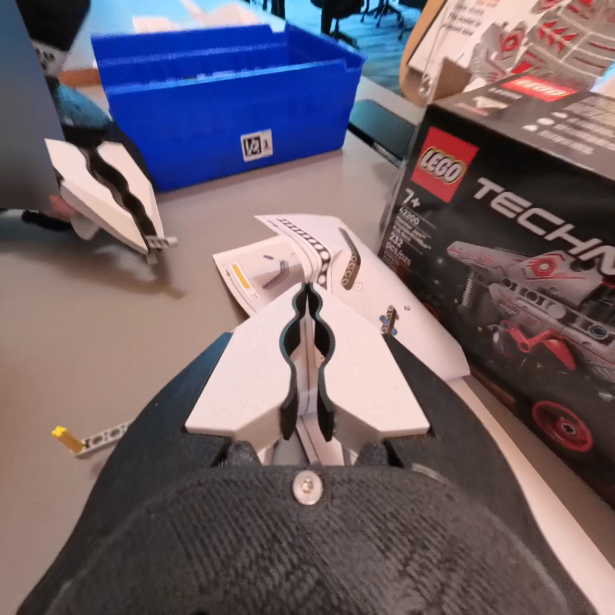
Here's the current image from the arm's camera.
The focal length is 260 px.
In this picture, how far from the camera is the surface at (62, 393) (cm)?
18.1
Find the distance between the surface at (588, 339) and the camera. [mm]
122
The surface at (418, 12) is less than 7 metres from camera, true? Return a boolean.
true
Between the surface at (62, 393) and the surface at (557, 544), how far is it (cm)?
32.0
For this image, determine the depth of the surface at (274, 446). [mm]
166
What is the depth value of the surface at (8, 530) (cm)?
14.0
